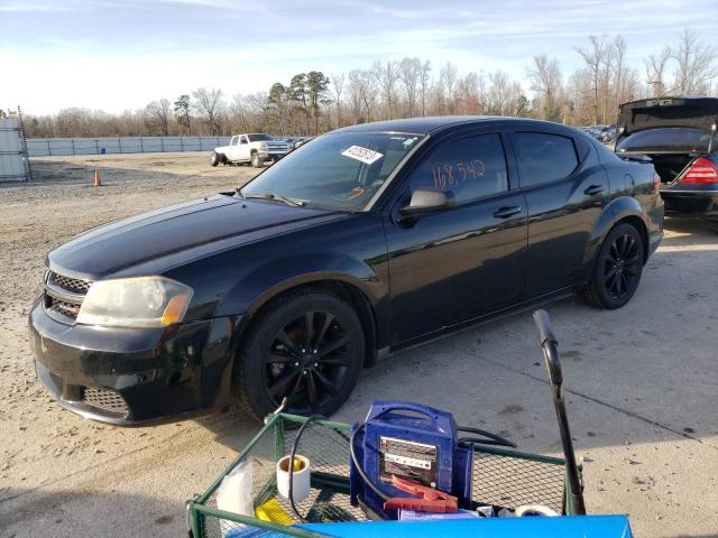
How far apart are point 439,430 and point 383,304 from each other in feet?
4.82

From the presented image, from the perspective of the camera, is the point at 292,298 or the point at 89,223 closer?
the point at 292,298

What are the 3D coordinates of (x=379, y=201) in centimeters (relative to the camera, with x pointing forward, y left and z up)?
(349, -12, 40)

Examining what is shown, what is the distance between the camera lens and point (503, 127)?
4.21 metres

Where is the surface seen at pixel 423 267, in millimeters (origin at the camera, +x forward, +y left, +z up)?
(3559, -386, 10)

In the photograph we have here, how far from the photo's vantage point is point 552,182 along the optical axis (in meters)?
4.39

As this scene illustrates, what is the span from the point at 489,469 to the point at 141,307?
1687 mm

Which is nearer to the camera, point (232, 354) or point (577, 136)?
point (232, 354)

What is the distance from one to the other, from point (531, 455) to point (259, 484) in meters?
1.20

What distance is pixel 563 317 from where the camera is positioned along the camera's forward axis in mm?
4922

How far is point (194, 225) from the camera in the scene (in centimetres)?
338

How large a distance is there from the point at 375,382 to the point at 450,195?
4.17 feet

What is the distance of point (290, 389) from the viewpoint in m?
3.13

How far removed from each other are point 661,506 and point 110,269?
8.92 ft

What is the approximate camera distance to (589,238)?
182 inches

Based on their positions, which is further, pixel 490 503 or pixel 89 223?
pixel 89 223

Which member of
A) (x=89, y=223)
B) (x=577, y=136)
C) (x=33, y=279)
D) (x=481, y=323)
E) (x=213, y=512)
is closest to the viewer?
(x=213, y=512)

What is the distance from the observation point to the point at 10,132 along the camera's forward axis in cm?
2016

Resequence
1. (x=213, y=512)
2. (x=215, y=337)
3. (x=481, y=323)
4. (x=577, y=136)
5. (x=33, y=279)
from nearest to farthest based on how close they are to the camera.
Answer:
(x=213, y=512)
(x=215, y=337)
(x=481, y=323)
(x=577, y=136)
(x=33, y=279)

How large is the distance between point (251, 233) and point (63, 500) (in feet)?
4.99

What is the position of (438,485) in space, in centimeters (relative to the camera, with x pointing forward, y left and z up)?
(199, -26, -73)

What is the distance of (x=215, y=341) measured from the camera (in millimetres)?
2771

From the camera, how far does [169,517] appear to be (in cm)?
252
